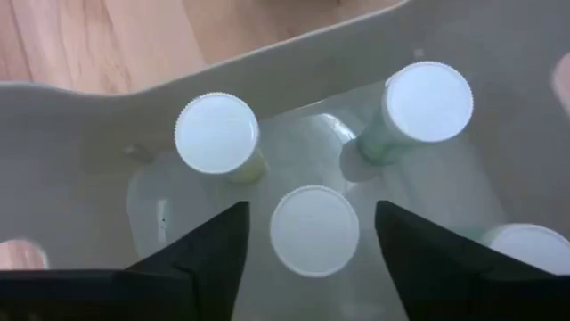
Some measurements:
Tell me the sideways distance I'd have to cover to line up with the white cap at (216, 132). Left: 3.4 centimeters.
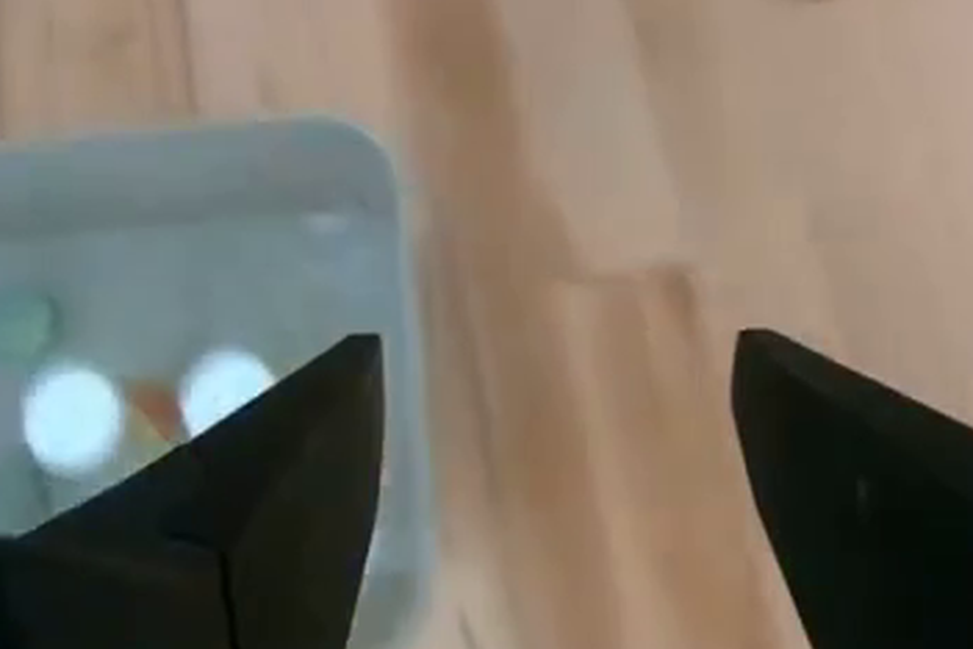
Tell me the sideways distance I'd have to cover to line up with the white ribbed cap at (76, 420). Left: 12.0 centimeters.
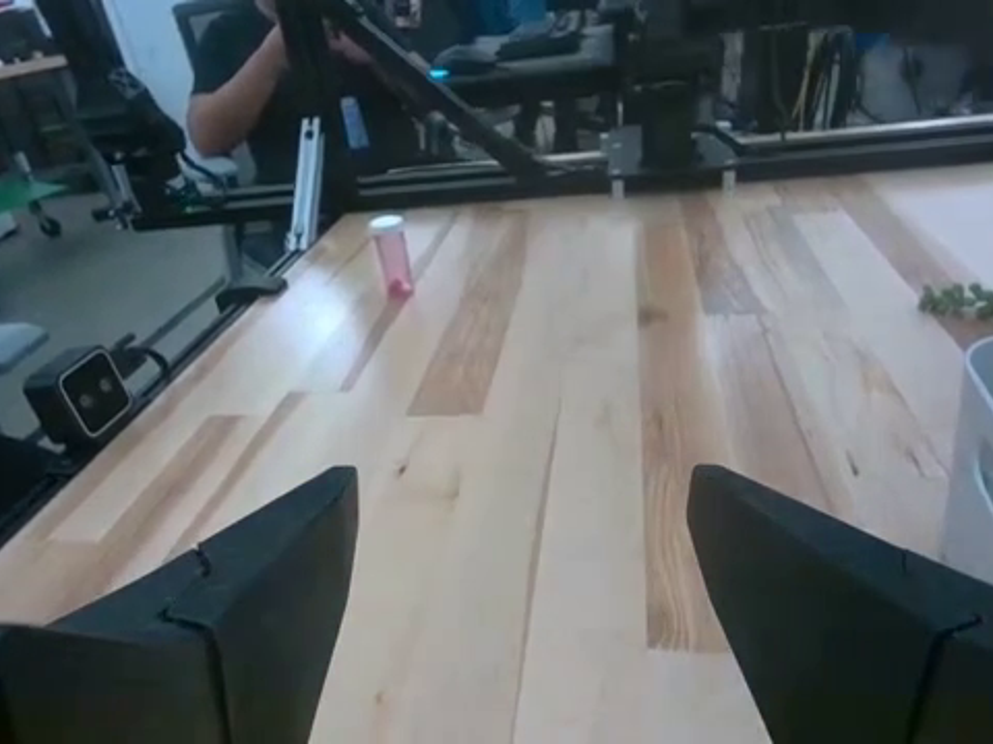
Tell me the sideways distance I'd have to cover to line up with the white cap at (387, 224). Left: 7.1 centimeters.
